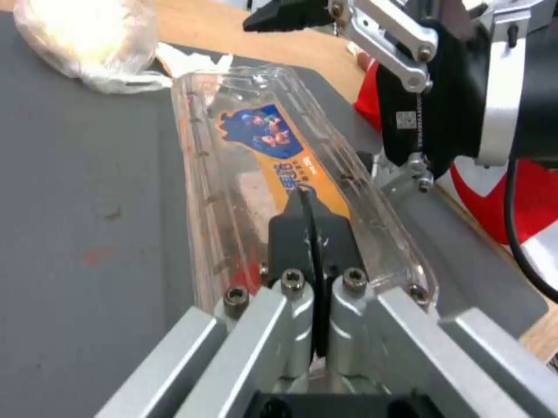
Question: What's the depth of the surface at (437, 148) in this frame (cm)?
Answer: 16.2

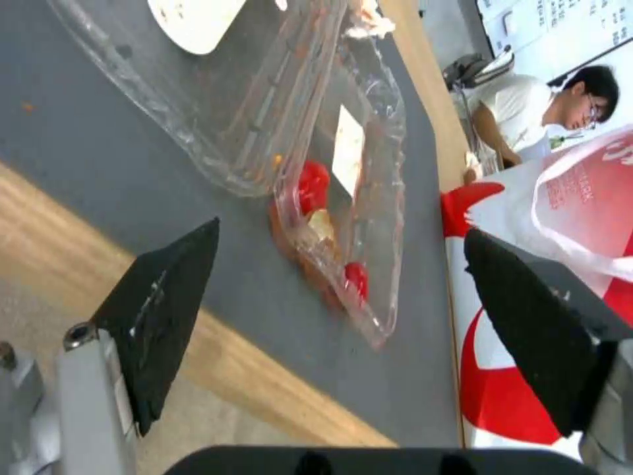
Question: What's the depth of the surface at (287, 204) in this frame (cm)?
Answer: 15.6

